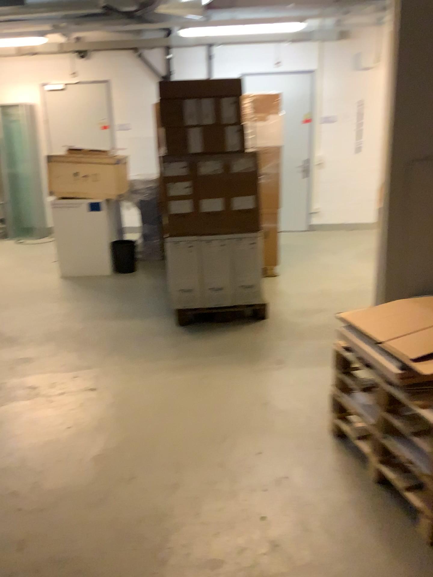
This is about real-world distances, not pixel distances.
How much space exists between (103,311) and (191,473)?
2.41 meters

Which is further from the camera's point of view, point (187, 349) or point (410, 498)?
point (187, 349)

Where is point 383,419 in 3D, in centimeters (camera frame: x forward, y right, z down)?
(216, 76, 62)

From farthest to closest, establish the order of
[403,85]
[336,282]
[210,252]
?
1. [336,282]
2. [210,252]
3. [403,85]

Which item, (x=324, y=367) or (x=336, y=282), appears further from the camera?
(x=336, y=282)

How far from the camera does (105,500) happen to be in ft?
6.96

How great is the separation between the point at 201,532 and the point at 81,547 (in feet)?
1.54

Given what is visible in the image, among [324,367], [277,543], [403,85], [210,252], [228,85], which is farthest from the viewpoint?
[210,252]

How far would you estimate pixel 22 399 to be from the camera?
298cm

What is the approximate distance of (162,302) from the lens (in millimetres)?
4586

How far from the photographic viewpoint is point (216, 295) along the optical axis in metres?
3.96

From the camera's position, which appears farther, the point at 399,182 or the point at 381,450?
the point at 399,182

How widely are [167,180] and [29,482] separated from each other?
231cm

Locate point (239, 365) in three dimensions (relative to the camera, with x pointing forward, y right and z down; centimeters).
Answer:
(330, 16, 57)

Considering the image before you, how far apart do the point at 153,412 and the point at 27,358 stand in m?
1.28

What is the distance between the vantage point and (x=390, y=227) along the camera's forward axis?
3.01m

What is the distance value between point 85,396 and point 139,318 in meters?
1.31

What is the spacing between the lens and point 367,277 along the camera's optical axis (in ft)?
16.0

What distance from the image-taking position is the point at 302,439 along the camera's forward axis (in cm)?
248

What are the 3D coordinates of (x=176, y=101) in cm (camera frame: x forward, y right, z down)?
(354, -29, -133)

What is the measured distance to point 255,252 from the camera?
154 inches

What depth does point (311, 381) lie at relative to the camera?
10.0ft

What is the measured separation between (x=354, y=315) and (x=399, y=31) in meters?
1.71
